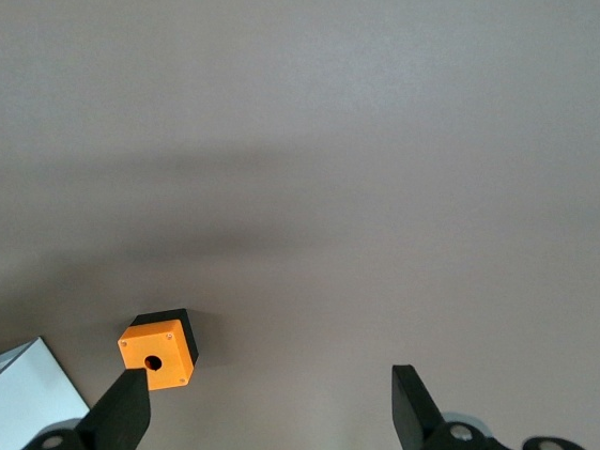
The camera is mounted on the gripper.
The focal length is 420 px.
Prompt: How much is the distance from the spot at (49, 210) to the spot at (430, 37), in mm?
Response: Approx. 511 millimeters.

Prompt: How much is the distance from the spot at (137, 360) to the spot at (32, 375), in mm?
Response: Approx. 147 millimeters.

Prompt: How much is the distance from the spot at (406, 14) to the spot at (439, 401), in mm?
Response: Approx. 526 millimeters.

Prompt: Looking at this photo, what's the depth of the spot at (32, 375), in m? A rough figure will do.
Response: Approx. 0.53 meters.

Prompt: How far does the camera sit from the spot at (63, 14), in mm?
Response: Approx. 460 millimeters.

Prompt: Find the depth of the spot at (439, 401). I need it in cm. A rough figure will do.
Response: Approx. 61 centimeters.

